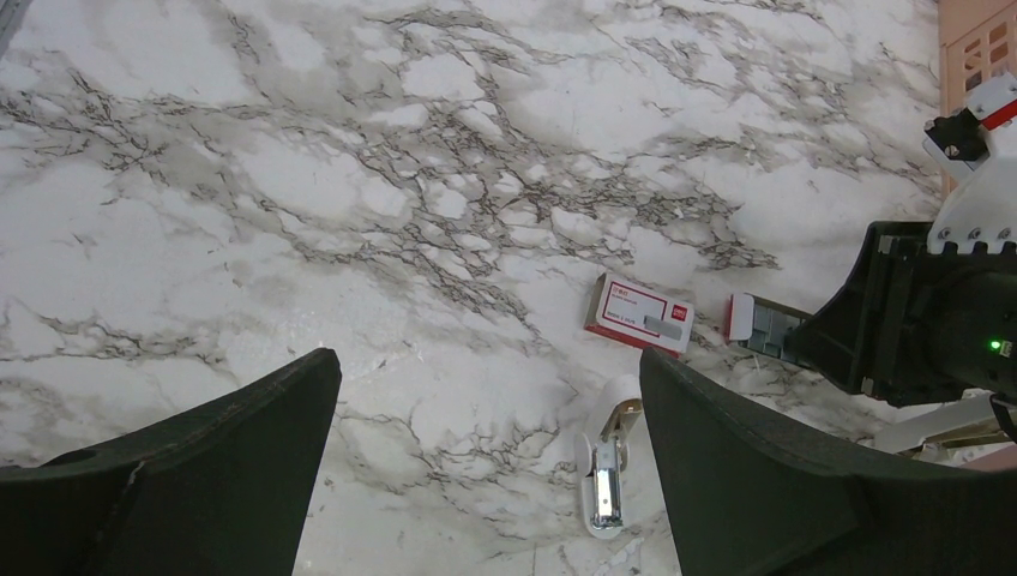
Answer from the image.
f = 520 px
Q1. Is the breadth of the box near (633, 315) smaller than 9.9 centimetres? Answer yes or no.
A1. Yes.

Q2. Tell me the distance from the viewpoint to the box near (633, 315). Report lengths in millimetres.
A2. It's about 348 millimetres away.

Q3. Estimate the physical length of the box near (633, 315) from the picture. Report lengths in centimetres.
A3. About 7.2 centimetres.

